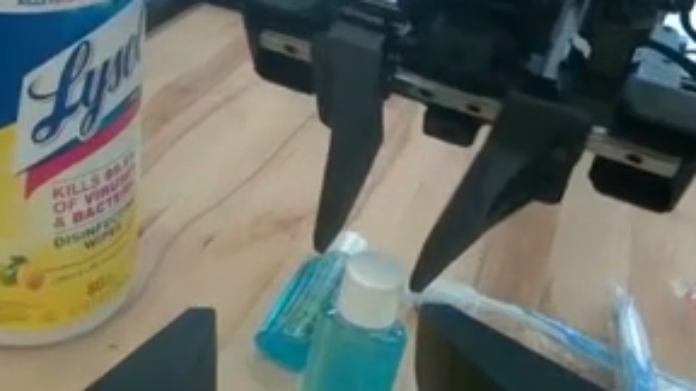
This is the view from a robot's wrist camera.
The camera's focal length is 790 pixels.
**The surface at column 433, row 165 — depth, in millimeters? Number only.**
546

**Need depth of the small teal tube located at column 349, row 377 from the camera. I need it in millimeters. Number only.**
307

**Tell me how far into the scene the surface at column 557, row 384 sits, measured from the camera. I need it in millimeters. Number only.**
82

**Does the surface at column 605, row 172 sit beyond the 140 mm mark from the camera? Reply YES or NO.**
YES

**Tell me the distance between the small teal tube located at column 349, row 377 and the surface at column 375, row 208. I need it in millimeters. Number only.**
194

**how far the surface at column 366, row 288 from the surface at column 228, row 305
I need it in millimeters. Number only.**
127

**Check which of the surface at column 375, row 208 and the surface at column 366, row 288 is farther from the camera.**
surface at column 375, row 208

